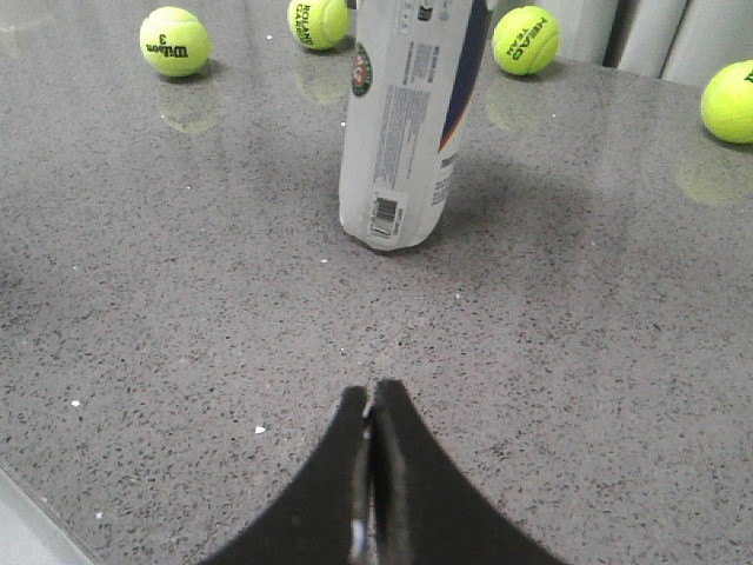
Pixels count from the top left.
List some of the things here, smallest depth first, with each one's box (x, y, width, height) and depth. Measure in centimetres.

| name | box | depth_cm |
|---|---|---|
| white carton | [339, 0, 158, 251] | 29.9 |
| yellow tennis ball | [700, 60, 53, 84] | 48.0 |
| yellow tennis ball | [492, 6, 67, 69] | 57.4 |
| yellow tennis ball | [140, 7, 72, 70] | 58.0 |

